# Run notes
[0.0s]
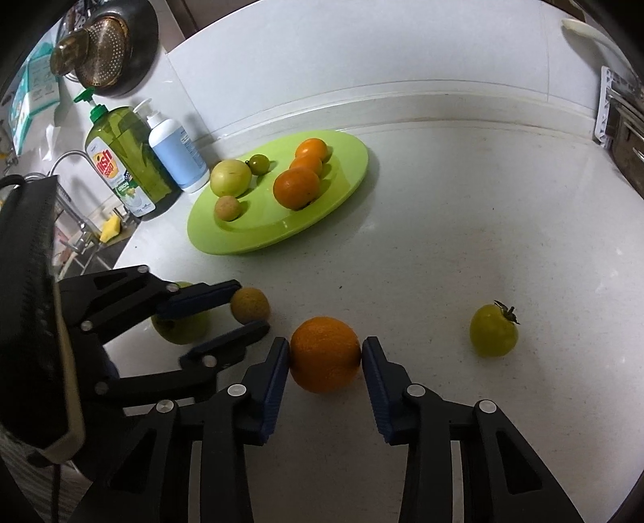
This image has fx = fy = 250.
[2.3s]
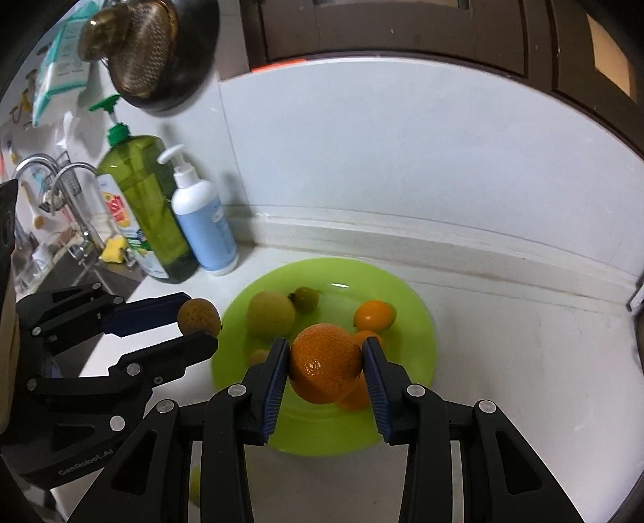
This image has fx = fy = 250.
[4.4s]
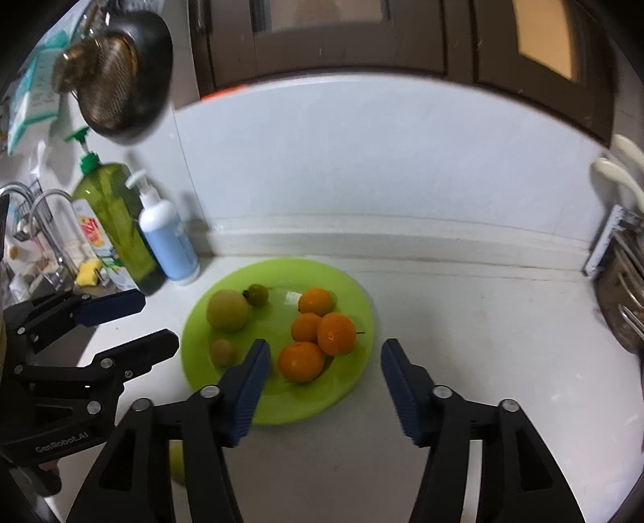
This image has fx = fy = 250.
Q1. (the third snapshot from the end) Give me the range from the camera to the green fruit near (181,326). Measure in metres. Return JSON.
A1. {"value_m": 0.156}

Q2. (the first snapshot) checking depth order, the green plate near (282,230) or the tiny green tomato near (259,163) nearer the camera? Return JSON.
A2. {"value": "green plate"}

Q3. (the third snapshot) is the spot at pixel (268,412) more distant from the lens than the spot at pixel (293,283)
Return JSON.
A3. {"value": false}

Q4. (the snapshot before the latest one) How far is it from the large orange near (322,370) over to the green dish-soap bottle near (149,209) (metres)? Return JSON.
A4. {"value_m": 0.292}

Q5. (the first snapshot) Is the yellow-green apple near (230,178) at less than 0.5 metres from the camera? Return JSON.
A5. {"value": true}

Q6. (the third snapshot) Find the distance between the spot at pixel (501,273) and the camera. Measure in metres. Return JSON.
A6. {"value_m": 0.316}

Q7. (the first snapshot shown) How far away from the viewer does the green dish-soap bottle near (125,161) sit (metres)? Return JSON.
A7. {"value_m": 0.266}

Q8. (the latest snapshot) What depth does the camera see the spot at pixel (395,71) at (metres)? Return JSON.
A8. {"value_m": 0.237}

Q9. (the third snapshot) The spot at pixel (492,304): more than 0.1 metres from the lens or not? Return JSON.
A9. {"value": true}

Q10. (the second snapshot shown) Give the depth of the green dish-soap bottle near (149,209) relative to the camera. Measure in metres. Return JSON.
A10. {"value_m": 0.249}

